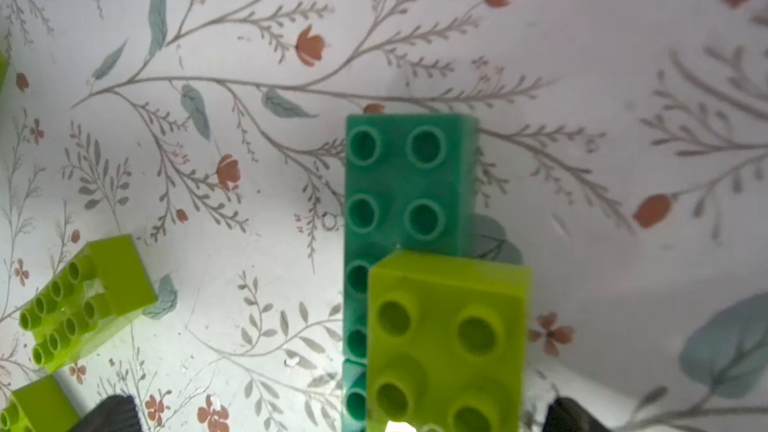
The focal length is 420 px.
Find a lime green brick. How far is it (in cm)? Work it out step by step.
Location: (444, 305)
Edge pixels: (369, 408), (518, 418)
Size in the image = sqrt((518 - 369)^2 + (418 - 408)^2) = 149 px
Actual size ≈ 3.0 cm
Distance from the camera = focal length * actual size / size in the image = 420 * 3.0 / 149 = 8.5 cm
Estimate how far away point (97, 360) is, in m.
0.21
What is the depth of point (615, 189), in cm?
10.2
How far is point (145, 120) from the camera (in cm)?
17.8
